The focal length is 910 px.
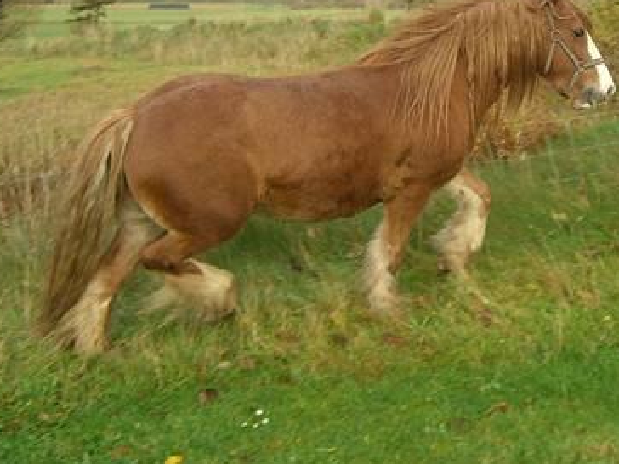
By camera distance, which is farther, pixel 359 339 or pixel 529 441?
pixel 359 339

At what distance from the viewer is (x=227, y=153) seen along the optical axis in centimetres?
549

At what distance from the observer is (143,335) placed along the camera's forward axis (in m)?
5.72

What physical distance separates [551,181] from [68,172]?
401 centimetres

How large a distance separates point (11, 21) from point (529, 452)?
3303 cm

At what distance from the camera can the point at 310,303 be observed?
240 inches

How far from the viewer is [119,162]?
5584 mm

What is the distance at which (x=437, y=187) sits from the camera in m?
6.14

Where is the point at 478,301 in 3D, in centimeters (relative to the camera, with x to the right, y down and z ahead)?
(110, 46, 590)

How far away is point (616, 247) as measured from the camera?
651 cm

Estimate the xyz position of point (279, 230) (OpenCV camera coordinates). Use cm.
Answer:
(-22, -2, 716)

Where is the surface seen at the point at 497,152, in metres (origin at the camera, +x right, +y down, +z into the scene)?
(1.86, -0.79, 8.87)

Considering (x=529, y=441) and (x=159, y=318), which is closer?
(x=529, y=441)

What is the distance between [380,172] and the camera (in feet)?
19.4

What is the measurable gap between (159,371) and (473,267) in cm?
232

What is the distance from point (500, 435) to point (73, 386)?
2.39m

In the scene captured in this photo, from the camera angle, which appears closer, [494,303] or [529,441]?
[529,441]

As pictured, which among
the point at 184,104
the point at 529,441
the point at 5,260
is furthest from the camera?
the point at 5,260

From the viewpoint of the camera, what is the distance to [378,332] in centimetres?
570

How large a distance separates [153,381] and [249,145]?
146 centimetres

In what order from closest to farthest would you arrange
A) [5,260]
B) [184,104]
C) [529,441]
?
[529,441] → [184,104] → [5,260]

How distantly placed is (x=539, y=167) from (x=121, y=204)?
405 cm

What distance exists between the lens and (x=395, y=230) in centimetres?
604
